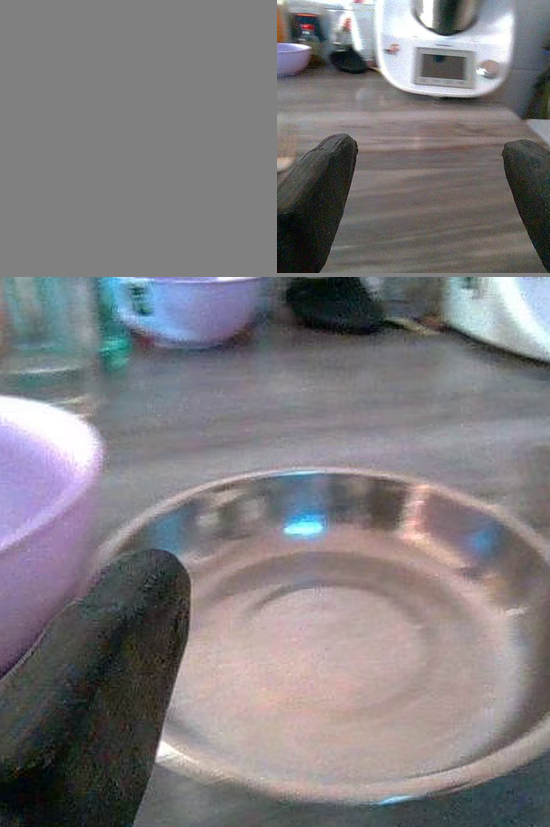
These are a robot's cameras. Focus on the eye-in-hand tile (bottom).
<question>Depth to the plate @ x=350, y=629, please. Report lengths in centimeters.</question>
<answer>About 20.3 cm</answer>
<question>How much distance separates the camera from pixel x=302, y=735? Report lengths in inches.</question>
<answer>About 6.5 in</answer>
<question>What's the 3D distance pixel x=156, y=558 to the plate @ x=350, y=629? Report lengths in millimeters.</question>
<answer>About 120 mm</answer>
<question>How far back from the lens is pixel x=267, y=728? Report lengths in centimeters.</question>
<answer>About 16.6 cm</answer>
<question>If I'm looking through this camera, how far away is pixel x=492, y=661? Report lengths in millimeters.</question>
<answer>About 183 mm</answer>
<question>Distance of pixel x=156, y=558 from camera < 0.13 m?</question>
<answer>Yes</answer>
